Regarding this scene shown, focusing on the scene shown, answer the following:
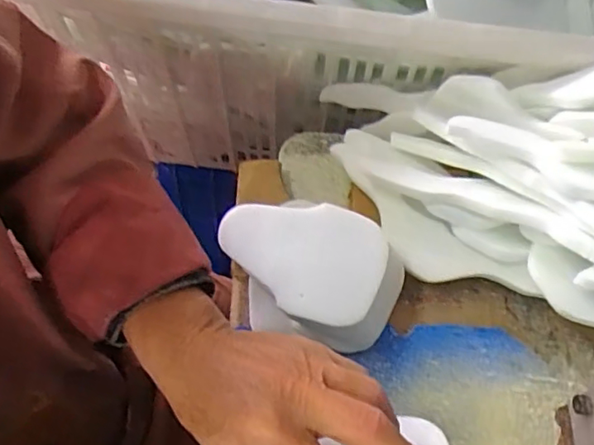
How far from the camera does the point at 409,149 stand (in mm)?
558

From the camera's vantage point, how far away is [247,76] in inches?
26.56

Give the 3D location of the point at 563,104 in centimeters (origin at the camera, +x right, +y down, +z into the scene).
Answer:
(24.6, -10.9, 52.3)

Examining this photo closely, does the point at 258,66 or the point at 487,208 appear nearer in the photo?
the point at 487,208

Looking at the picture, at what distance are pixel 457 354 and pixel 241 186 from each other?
26.5cm

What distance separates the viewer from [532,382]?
49.9cm

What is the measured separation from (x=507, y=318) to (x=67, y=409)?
0.388 meters

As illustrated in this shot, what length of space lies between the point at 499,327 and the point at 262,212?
0.242 metres

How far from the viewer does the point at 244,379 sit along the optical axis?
308mm

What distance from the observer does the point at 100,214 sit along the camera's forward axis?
35.6 centimetres

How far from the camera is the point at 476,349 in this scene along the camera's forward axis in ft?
1.671

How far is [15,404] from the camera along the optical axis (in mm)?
372

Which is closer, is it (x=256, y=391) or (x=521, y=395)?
(x=256, y=391)

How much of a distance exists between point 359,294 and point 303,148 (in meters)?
0.212

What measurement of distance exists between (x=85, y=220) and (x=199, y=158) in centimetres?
53.5

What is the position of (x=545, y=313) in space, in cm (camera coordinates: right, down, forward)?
(23.4, 8.6, 53.4)

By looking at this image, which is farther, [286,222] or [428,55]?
[428,55]

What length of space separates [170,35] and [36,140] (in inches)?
12.23

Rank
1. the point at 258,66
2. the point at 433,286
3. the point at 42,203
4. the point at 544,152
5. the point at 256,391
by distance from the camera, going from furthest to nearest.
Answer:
the point at 258,66 → the point at 433,286 → the point at 544,152 → the point at 42,203 → the point at 256,391

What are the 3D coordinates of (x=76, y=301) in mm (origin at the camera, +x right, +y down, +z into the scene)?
(-139, 50, 358)

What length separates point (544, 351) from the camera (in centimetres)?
51.9

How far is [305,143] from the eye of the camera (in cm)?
61.9

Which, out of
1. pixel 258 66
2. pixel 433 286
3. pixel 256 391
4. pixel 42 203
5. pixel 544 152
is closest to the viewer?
pixel 256 391
